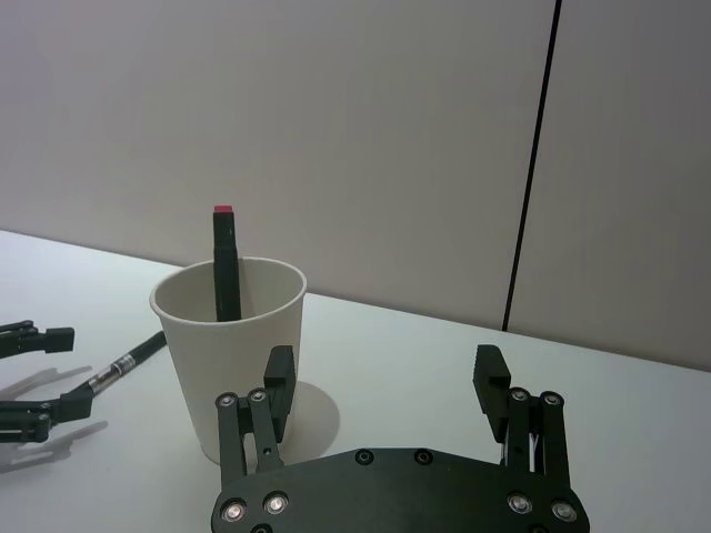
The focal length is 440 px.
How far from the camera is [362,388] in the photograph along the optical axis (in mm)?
348

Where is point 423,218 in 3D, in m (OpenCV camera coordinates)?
(0.064, -0.046, 0.420)

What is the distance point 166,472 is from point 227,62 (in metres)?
0.369

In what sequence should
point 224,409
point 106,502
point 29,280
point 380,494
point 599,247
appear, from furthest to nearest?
point 29,280 > point 599,247 > point 106,502 > point 224,409 > point 380,494

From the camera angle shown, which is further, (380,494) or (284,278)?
(284,278)

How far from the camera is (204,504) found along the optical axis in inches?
9.91

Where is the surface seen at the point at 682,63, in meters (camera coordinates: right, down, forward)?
(0.229, -0.143, 0.305)

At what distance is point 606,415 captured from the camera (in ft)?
1.049

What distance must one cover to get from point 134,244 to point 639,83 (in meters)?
0.578

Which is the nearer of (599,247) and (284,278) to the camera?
(284,278)

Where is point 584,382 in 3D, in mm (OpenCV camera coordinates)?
(187, 95, 356)

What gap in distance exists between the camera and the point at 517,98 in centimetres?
35.2

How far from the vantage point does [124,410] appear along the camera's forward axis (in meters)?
0.319

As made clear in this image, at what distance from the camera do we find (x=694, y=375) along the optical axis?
1.218 ft

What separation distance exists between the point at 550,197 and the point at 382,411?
22.6 centimetres

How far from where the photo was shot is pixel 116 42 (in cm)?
46.8

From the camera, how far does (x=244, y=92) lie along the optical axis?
0.437 m

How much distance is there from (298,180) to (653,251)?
330 millimetres

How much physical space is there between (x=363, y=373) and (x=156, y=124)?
0.366 m

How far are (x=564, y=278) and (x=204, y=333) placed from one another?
31.8 cm

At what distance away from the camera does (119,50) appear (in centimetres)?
47.0

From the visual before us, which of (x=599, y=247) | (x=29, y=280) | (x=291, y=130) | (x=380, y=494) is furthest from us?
(x=29, y=280)

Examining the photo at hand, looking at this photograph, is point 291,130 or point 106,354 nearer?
point 106,354
